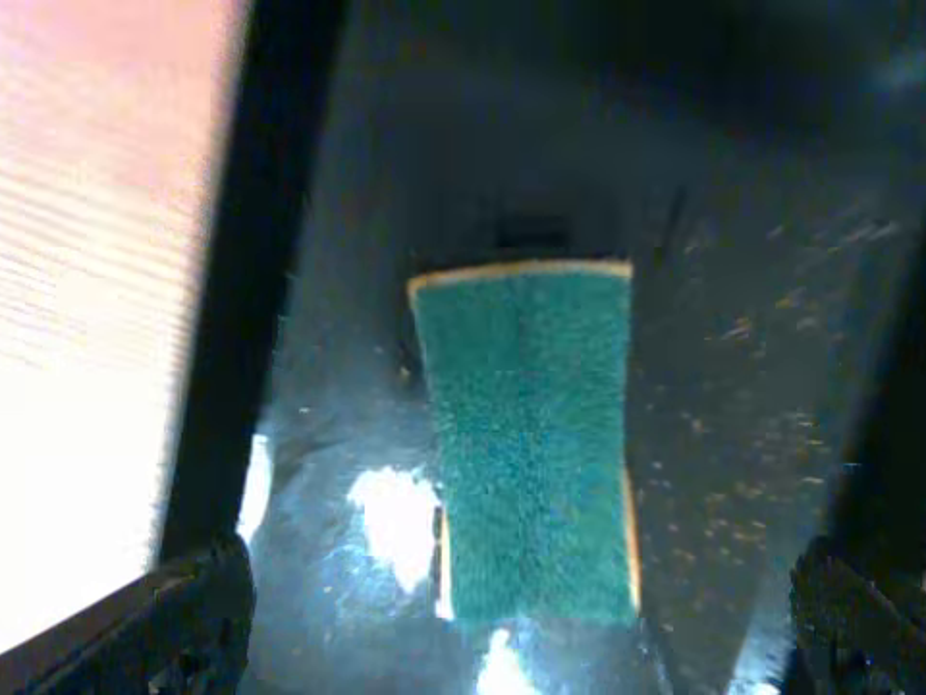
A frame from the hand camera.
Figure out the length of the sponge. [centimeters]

9.1

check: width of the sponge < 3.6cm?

No.

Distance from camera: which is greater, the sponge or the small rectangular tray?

small rectangular tray

